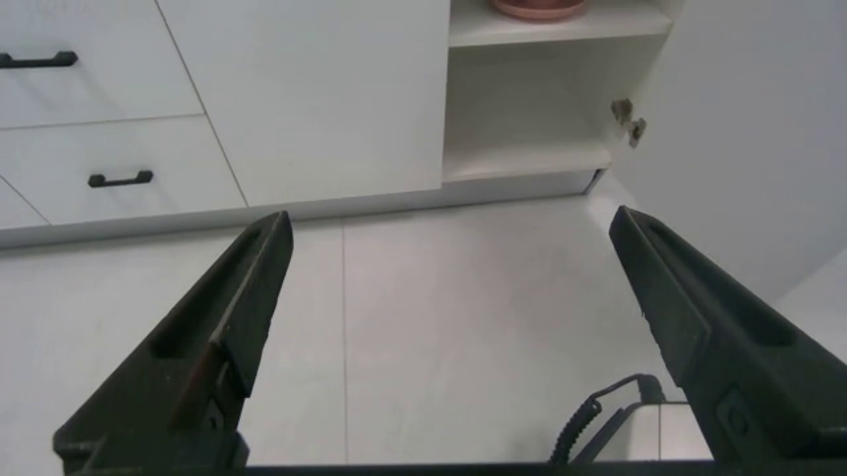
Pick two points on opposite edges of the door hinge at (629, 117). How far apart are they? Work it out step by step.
True span ≈ 8.9 cm
Edge pixels: (619, 99), (640, 138)
Span in the image = sqrt((640 - 619)^2 + (138 - 99)^2) = 44 px
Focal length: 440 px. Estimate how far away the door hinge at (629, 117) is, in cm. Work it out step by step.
Depth = focal length * true span / span in the image = 440 * 8.9 / 44 = 89.0 cm
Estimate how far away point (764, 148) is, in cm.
59.0
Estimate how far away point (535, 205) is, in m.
0.998
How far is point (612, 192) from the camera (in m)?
1.025
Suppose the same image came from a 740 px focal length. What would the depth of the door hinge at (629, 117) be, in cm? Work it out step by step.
Depth = focal length * true span / span in the image = 740 * 8.9 / 44 = 149.7 cm
